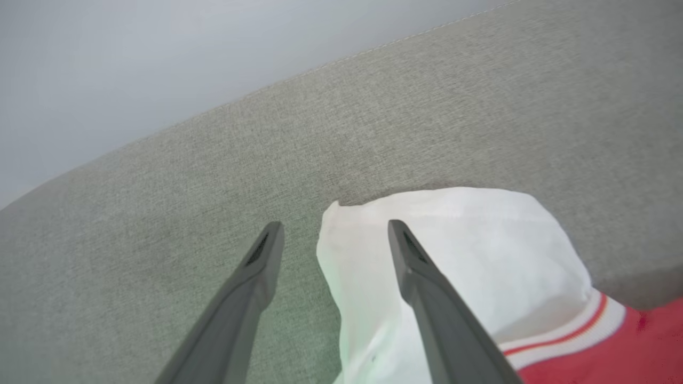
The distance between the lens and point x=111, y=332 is 16.9 cm.
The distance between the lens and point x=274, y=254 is 9.0 cm.
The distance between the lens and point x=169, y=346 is 16.2 cm.
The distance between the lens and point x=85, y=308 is 17.6 cm.
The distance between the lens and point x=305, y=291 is 15.9 cm.
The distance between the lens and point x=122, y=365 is 16.3 cm.
